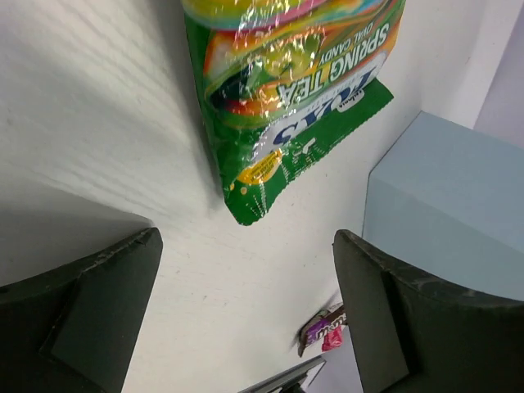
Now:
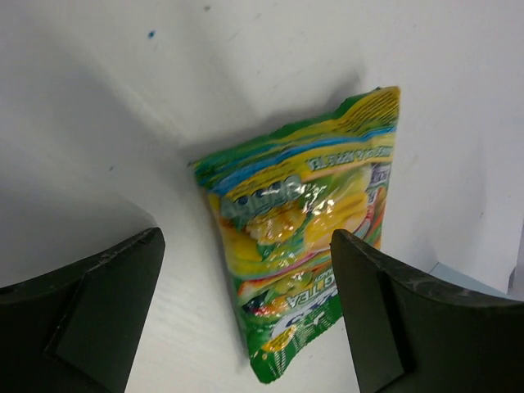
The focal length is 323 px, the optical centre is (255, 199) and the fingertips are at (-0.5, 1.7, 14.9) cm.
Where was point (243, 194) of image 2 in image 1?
out of view
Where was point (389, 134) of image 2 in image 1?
out of view
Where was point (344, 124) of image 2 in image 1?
out of view
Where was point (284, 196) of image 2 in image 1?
out of view
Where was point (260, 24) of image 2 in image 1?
out of view
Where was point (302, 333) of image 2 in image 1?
[289, 163]
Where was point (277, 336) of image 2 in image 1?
[261, 159]
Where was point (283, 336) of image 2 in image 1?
[268, 162]
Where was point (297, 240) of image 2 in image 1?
out of view
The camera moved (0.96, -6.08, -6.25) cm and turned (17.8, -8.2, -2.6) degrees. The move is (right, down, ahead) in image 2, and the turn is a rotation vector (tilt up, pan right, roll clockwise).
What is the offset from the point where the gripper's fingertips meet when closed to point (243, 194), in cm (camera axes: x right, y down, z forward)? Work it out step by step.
Same point in image 1: out of view, so can't triangulate
Estimated depth ~ 14.1 cm
Right of the camera = (x - centre x) * depth / focal length = (243 - 255) * 14.1 / 323 = -0.5 cm
Down from the camera = (y - centre y) * depth / focal length = (194 - 199) * 14.1 / 323 = -0.2 cm
From the fingertips = (right, down, depth) - fingertips = (-0.5, -0.2, 14.1) - (-0.5, 1.7, 14.9) = (0.0, -1.9, -0.8) cm
Is that point where the fingertips would close? no
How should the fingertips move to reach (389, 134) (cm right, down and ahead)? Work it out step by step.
Same point in image 1: out of view, so can't triangulate
Estimated depth ~ 18.1 cm
Right of the camera = (x - centre x) * depth / focal length = (389 - 255) * 18.1 / 323 = 7.5 cm
Down from the camera = (y - centre y) * depth / focal length = (134 - 199) * 18.1 / 323 = -3.6 cm
From the fingertips = (right, down, depth) - fingertips = (7.5, -3.6, 18.1) - (-0.5, 1.7, 14.9) = (8.0, -5.3, 3.2) cm
Is that point where the fingertips would close? no
